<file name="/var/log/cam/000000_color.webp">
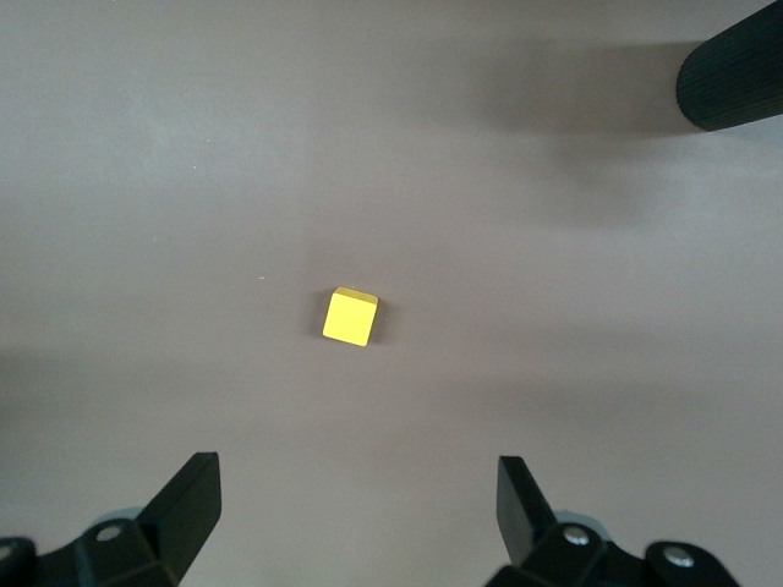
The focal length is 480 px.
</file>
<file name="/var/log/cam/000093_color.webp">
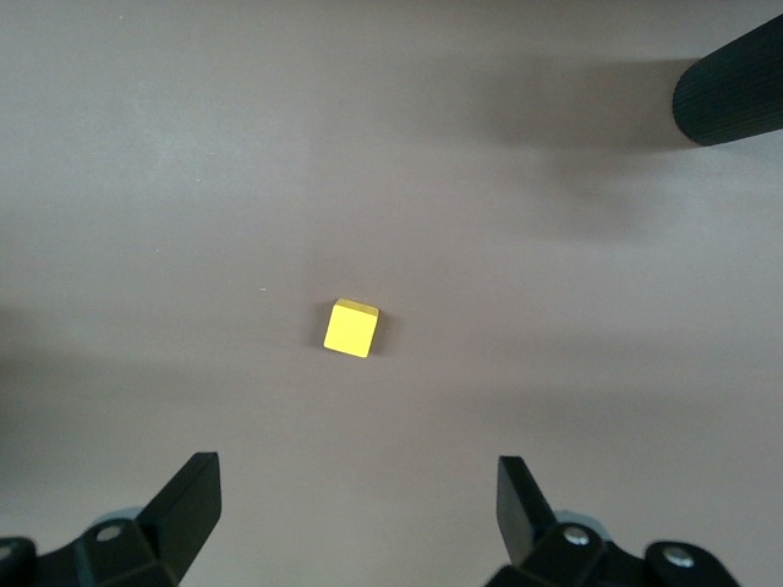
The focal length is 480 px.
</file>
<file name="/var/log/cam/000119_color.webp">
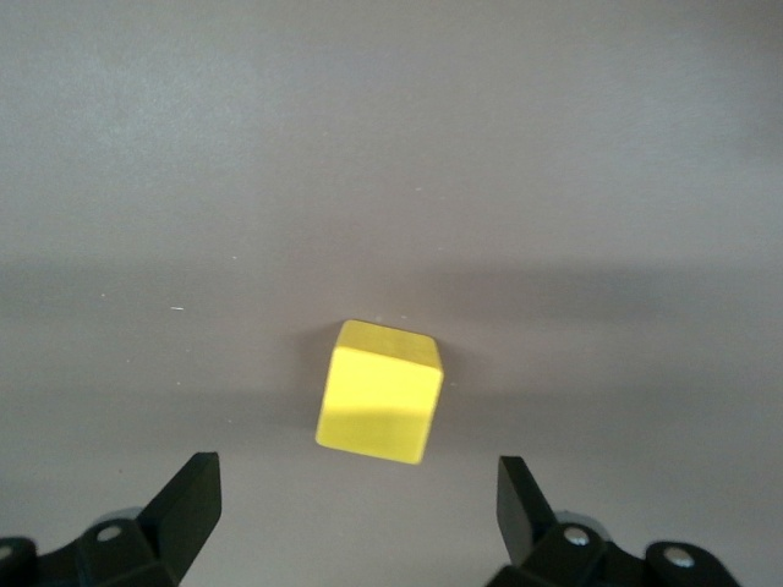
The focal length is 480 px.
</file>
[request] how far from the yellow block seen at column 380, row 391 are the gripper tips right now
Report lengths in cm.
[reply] 5.1
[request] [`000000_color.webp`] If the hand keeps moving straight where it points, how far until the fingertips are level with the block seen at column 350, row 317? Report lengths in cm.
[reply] 35.2
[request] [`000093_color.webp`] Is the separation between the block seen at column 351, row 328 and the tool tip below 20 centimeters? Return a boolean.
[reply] False
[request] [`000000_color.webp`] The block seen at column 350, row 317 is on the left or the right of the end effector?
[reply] left
